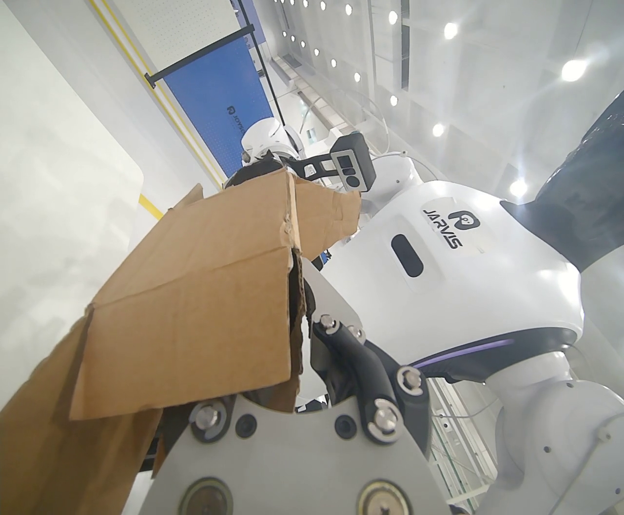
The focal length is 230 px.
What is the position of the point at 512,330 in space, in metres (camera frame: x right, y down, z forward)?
(0.227, 0.072, 0.234)

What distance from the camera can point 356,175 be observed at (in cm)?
28.3

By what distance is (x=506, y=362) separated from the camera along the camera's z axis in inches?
10.06

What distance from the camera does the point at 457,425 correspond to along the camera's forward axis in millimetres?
4759

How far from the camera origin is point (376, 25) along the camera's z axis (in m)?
4.158

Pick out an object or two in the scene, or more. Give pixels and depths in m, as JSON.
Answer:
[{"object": "carton", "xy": [194, 292], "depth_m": 0.079}]

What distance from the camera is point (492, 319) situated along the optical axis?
240 mm

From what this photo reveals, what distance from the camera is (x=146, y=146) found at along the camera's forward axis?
1831mm

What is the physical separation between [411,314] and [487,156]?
5.274m

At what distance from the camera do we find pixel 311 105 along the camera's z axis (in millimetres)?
6089

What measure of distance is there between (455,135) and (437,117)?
0.512m

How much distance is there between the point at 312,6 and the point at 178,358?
311.00 inches

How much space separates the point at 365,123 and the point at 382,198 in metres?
6.495

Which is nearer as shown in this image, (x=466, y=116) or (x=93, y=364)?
(x=93, y=364)

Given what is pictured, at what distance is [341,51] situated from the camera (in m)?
5.241

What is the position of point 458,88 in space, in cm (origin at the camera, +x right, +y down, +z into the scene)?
(274.6, -297.9, 376.6)

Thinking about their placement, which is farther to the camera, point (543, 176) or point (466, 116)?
point (466, 116)
